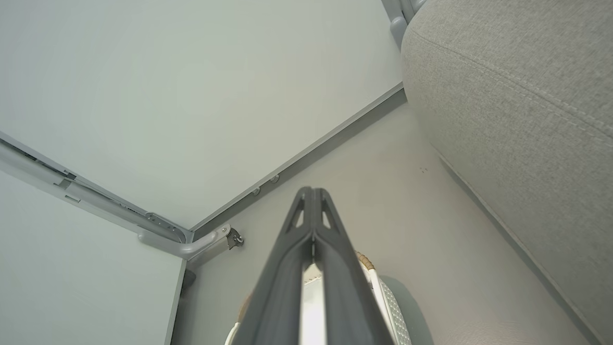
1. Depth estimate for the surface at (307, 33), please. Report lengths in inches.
24.0 in or so.
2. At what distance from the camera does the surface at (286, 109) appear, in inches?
Maybe 28.4 in.
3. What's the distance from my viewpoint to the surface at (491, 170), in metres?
It's about 0.273 m away.
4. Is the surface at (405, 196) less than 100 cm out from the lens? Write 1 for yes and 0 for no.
1
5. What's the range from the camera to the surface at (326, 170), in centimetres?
81.0 cm from the camera.
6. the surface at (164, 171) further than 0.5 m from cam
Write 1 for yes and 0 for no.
1
